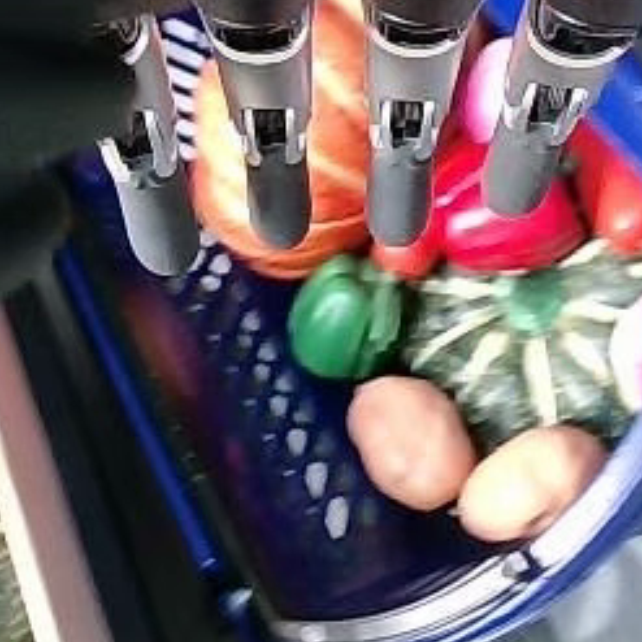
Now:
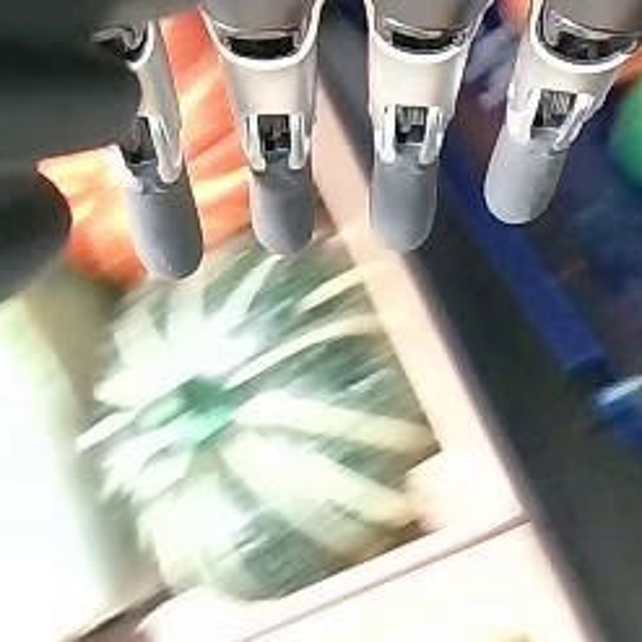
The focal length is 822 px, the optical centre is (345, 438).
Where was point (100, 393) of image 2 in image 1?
out of view
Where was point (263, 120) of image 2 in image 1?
on the gripper
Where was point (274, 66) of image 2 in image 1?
on the gripper
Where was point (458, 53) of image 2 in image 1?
on the gripper
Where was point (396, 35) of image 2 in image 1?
on the gripper
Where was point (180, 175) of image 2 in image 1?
on the gripper
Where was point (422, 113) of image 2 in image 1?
on the gripper
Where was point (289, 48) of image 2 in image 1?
on the gripper
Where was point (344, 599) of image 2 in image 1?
out of view
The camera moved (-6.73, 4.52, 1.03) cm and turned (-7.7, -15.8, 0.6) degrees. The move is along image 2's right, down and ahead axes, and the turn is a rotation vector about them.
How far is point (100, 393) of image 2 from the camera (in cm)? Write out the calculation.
In image 1: out of view, so can't triangulate
Estimated depth ≈ 45.7 cm
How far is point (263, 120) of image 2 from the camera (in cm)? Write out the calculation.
In image 1: it moves with the camera, so can't triangulate
Estimated depth ≈ 14.9 cm
